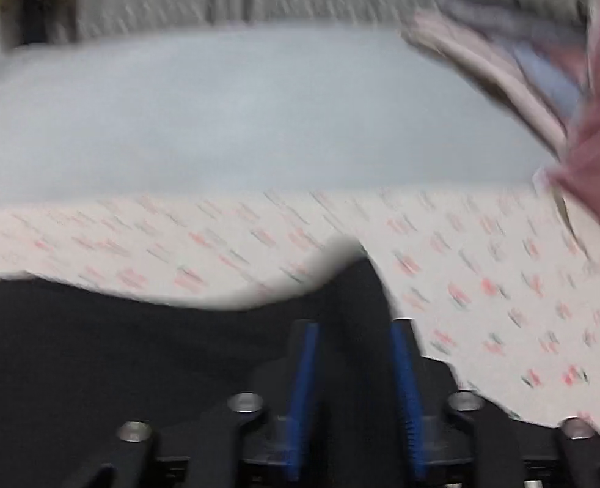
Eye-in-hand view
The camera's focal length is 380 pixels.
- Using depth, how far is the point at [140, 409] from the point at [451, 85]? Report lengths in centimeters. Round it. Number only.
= 64
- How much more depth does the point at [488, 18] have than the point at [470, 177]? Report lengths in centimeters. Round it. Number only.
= 23
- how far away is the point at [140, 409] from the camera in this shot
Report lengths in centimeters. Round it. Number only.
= 17
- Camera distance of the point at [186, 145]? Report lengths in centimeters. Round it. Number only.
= 40
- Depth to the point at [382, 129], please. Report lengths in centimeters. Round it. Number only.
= 43
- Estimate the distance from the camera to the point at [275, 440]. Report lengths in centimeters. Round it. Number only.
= 8
